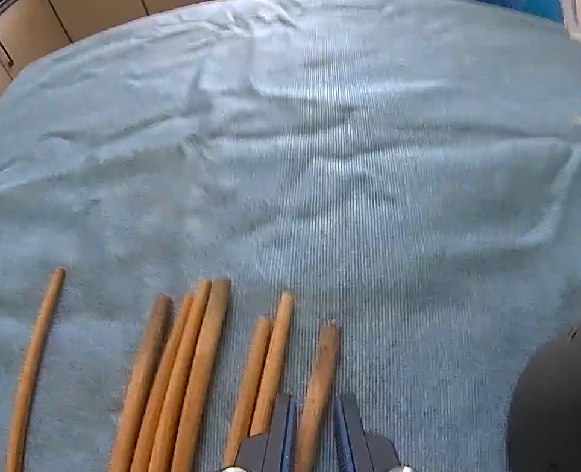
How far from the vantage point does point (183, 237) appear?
0.16 meters

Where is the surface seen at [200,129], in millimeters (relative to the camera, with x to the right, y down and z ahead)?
(-50, -61, 199)

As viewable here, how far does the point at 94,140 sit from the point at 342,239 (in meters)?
0.18

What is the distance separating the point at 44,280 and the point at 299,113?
161 mm

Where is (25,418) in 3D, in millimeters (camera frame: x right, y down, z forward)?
(-126, 75, 123)

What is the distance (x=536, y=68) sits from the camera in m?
0.21

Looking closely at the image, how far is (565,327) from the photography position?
11.9 centimetres

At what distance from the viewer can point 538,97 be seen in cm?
19.5

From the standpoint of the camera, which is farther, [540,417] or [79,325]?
[79,325]

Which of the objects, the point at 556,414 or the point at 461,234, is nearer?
the point at 556,414

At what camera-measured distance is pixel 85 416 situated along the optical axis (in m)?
0.12

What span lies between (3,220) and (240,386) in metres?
0.20

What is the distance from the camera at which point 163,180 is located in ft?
0.60

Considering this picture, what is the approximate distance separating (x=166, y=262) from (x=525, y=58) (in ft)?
0.95

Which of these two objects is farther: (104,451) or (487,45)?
(487,45)

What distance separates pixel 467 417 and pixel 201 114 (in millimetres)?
203

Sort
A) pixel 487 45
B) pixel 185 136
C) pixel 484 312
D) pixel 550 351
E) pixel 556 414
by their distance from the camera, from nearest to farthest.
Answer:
pixel 556 414 < pixel 550 351 < pixel 484 312 < pixel 185 136 < pixel 487 45

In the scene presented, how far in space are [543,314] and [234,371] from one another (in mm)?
127

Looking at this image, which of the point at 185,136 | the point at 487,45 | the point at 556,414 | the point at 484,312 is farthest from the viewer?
the point at 487,45

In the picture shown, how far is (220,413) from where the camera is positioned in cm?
12.0

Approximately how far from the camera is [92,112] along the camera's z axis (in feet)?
0.77

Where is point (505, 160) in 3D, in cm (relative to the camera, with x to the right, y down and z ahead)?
(10.8, -4.4, 16.6)

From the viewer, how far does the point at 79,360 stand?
5.38 inches
